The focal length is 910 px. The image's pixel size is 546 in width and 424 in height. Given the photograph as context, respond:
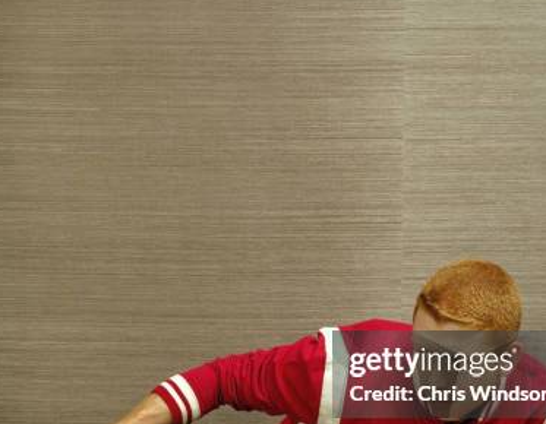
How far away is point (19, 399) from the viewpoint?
9.39 feet

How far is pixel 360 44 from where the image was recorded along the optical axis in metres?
2.92

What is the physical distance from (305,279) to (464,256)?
20.1 inches

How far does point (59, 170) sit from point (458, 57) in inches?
51.7

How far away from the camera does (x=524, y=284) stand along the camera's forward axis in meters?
2.91

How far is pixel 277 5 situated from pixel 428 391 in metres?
1.45

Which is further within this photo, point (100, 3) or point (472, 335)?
point (100, 3)

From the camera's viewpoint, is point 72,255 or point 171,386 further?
point 72,255

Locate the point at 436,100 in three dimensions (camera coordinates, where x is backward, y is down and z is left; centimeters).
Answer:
(-292, -35, -52)

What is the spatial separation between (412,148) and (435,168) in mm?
99

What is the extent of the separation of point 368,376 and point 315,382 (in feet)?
0.38

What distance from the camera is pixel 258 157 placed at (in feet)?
9.48

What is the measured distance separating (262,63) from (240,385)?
1.22 metres

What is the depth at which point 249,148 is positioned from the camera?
2.89 metres

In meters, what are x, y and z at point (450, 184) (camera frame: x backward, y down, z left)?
(-2.91, -0.08, -0.56)

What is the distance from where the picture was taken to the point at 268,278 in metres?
2.89

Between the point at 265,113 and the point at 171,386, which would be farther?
the point at 265,113

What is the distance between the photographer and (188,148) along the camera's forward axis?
2885 millimetres

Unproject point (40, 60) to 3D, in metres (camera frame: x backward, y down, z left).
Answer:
(-2.89, -0.48, 0.74)

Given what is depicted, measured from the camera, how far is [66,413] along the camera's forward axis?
2863 mm

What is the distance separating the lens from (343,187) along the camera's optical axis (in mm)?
2898
